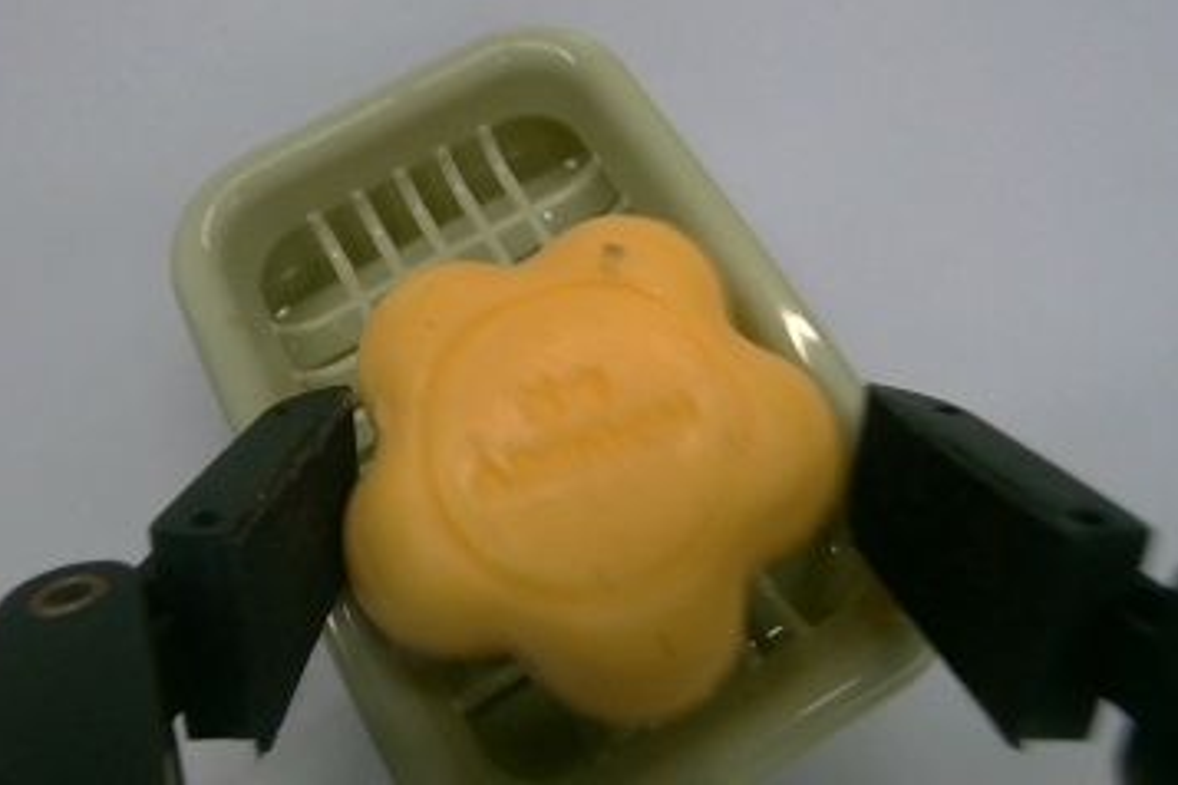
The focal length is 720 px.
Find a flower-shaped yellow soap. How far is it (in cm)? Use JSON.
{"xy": [605, 463], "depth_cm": 7.4}
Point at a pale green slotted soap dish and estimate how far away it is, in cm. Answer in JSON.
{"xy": [513, 143], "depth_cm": 13.6}
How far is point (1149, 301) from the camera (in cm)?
13.9
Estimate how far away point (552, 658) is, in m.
0.072
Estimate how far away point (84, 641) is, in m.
0.058
